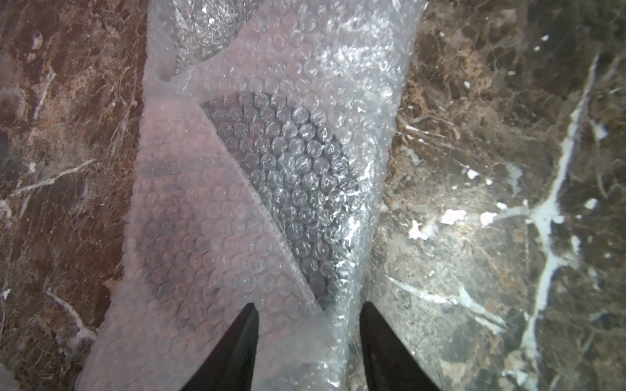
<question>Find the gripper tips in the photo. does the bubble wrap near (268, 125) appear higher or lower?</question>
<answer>higher</answer>
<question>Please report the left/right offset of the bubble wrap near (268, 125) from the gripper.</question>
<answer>left by 0.023 metres</answer>
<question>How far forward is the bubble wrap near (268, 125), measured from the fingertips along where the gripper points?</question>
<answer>0.068 metres</answer>
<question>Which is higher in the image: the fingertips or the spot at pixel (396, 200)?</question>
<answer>the spot at pixel (396, 200)</answer>
